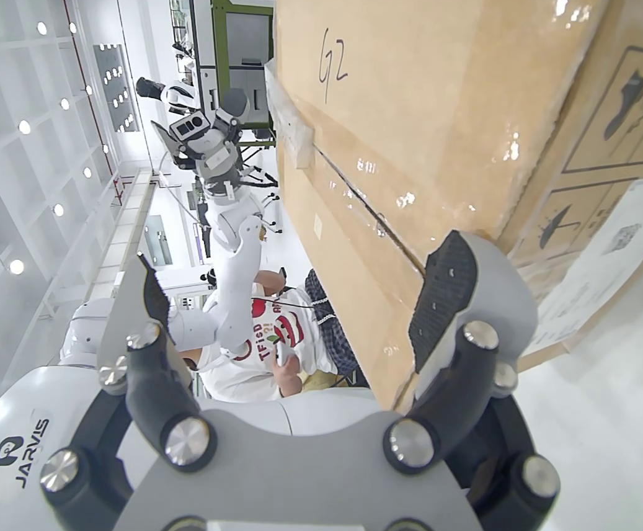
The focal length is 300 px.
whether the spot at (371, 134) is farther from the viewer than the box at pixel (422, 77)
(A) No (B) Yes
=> (B)
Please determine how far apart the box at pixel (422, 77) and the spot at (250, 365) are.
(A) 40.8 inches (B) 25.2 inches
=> (A)
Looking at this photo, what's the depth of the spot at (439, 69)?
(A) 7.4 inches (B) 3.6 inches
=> (B)
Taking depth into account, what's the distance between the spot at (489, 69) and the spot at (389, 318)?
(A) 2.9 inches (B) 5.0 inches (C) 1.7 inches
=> (B)
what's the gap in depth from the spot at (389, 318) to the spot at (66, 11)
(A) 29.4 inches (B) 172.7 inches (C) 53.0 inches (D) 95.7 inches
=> (B)
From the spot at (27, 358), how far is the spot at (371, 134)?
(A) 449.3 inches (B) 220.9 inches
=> (B)
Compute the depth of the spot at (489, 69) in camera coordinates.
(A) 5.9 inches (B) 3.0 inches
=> (B)
